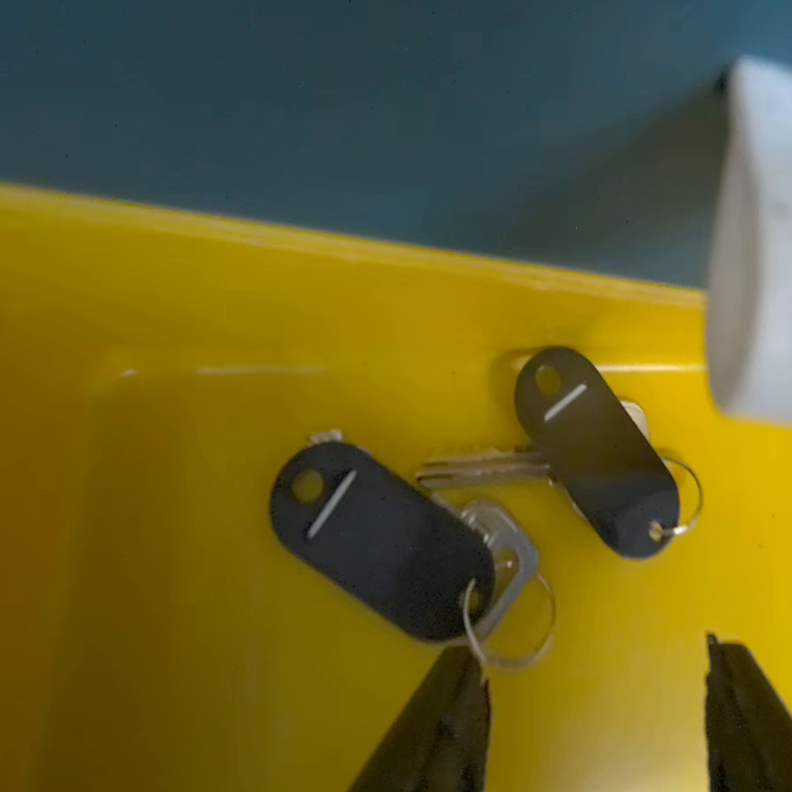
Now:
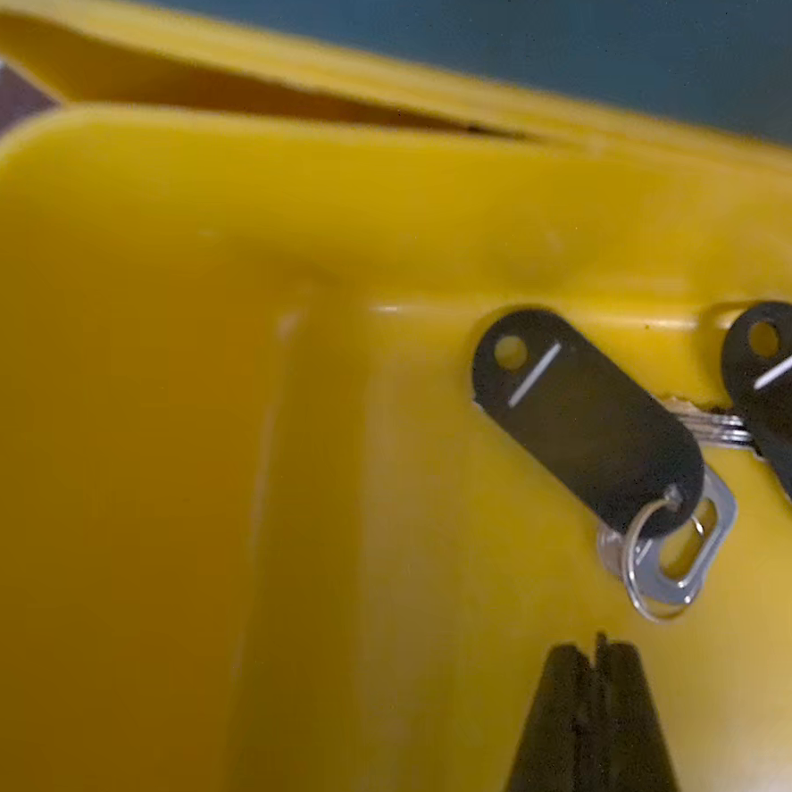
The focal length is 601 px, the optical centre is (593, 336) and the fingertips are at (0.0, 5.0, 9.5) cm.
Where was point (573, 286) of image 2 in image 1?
[373, 344]
